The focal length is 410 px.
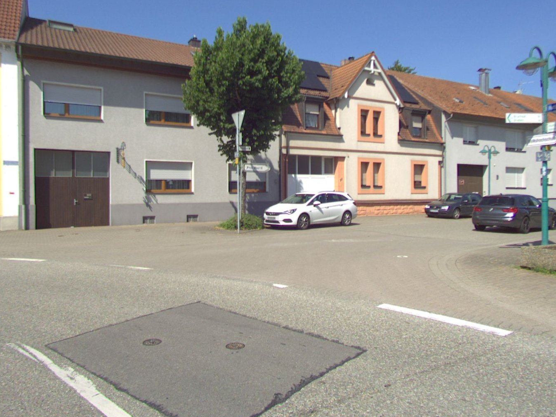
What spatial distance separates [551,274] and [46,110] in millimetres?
17749

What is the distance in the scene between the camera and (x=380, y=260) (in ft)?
28.2

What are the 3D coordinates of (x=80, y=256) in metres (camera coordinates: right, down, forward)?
(-4.68, 1.10, 9.53)

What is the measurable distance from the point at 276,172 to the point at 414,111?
10.9 m

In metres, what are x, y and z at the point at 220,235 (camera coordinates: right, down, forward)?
(-1.92, 0.88, 13.74)

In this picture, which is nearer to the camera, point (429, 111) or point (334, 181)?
point (334, 181)

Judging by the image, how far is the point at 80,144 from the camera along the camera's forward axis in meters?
16.6

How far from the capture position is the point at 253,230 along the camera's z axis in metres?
15.4

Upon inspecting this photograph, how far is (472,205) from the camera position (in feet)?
52.4

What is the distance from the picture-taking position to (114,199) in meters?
17.4

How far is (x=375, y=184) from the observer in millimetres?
25354

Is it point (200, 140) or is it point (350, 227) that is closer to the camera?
point (350, 227)

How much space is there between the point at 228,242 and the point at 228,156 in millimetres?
8805

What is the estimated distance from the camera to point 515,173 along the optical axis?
32459 millimetres

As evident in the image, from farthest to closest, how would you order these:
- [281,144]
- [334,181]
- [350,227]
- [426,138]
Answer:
1. [426,138]
2. [334,181]
3. [281,144]
4. [350,227]

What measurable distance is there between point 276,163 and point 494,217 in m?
10.4

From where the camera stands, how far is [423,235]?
47.0 feet

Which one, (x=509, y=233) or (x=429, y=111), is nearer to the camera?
(x=509, y=233)

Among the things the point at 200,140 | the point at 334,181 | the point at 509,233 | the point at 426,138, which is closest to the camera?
the point at 509,233

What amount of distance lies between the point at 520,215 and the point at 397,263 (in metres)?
9.49

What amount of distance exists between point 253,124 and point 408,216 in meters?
12.0

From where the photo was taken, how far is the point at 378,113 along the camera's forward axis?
25.1 meters

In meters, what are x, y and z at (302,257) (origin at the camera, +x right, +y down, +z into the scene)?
(0.53, 1.02, 8.85)
